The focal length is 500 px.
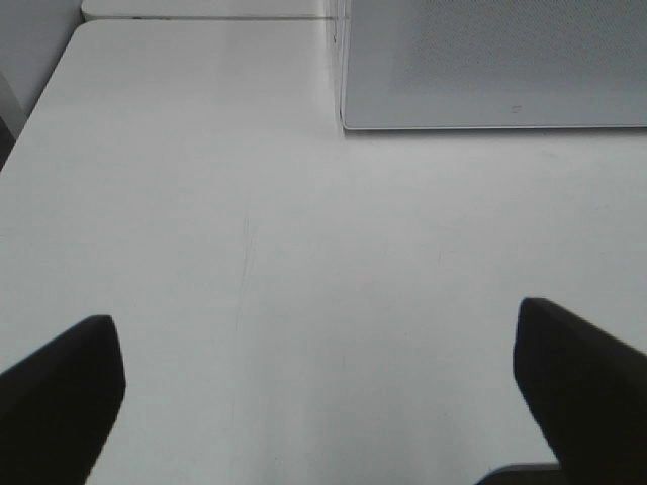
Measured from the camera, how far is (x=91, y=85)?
59.5cm

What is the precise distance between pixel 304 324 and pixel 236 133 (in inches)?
9.55

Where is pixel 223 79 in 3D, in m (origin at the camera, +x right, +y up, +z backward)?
(-0.118, 0.171, -0.605)

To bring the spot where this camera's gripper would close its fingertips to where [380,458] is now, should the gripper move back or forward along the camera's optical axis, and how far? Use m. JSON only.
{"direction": "forward", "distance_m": 0.216}

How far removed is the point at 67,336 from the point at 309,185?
39.7 cm

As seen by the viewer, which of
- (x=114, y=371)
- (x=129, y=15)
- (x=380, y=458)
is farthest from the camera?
(x=129, y=15)

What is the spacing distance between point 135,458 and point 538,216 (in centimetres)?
38.9

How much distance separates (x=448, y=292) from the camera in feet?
1.372

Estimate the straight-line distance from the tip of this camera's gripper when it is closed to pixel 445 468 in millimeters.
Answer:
263

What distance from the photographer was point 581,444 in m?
0.097

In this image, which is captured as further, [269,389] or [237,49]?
[237,49]

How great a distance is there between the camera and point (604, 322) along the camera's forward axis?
401 mm

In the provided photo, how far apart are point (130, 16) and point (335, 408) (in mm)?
596

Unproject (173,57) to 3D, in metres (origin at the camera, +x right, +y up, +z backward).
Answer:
(-0.187, 0.206, -0.633)

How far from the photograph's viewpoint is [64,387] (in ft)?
0.315

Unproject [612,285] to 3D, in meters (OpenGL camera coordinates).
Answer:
(0.244, -0.055, -0.423)

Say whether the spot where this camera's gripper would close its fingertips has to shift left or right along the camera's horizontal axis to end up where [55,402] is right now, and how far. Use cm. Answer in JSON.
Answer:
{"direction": "left", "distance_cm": 4.9}

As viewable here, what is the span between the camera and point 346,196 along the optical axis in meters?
0.486

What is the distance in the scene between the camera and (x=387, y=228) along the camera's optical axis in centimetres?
46.1

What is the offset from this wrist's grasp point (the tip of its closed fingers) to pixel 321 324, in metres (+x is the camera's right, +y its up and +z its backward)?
(0.000, -0.052, -0.278)

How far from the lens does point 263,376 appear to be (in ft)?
1.221

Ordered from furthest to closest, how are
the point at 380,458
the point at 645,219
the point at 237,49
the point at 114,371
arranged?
the point at 237,49, the point at 645,219, the point at 380,458, the point at 114,371

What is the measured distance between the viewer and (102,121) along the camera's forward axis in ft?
1.818

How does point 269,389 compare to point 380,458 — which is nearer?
point 380,458

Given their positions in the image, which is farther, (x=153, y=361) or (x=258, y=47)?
(x=258, y=47)

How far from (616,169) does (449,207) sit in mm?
183

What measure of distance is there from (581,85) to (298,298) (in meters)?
0.348
